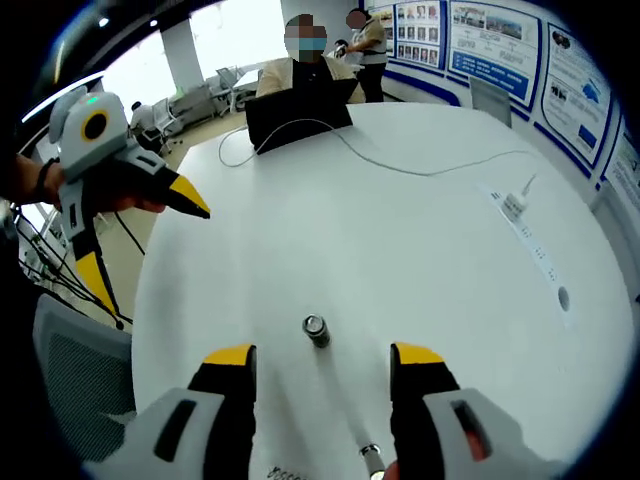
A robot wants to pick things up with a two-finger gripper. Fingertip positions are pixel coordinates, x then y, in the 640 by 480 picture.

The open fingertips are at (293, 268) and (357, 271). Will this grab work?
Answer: No

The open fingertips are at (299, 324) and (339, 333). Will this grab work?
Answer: Yes

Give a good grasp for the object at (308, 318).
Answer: [[297, 344], [340, 322]]

